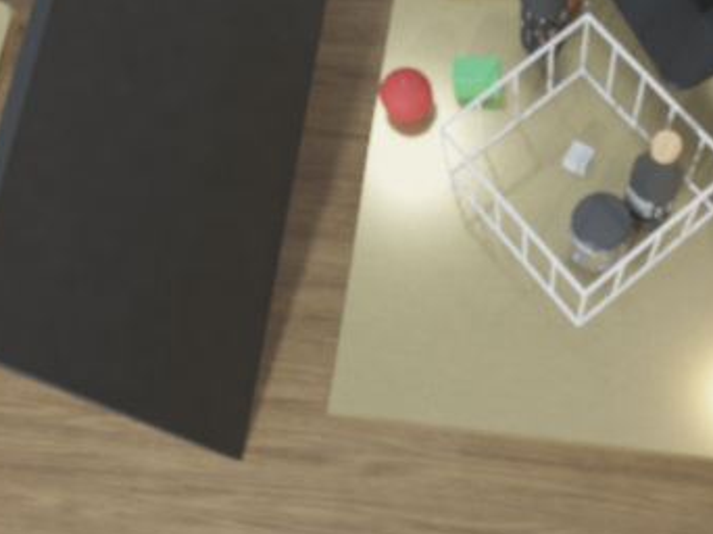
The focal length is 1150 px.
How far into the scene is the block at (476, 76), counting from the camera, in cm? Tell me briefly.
About 143 centimetres from the camera.

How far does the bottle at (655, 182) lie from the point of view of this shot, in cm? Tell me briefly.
Somewhere near 125 centimetres.

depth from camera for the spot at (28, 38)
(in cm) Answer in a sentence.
The depth is 125 centimetres.

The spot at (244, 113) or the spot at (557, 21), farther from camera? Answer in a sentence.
The more distant is the spot at (244, 113).

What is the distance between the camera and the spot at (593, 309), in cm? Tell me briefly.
138 centimetres or so.

